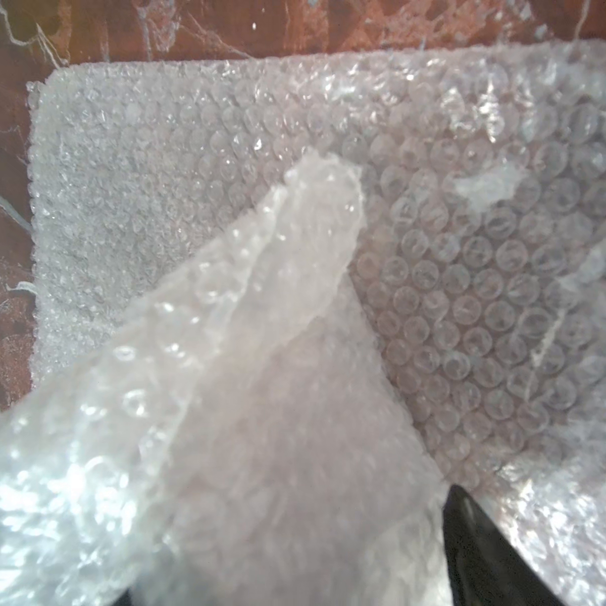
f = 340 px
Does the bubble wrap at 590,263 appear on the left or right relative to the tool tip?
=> Right.
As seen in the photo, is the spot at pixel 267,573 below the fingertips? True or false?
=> True.
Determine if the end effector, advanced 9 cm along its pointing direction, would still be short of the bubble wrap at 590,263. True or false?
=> False.
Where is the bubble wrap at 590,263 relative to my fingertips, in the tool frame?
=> Right 7.8 cm, then up 5.2 cm, then forward 3.7 cm.
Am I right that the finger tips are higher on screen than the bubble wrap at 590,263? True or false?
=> False.
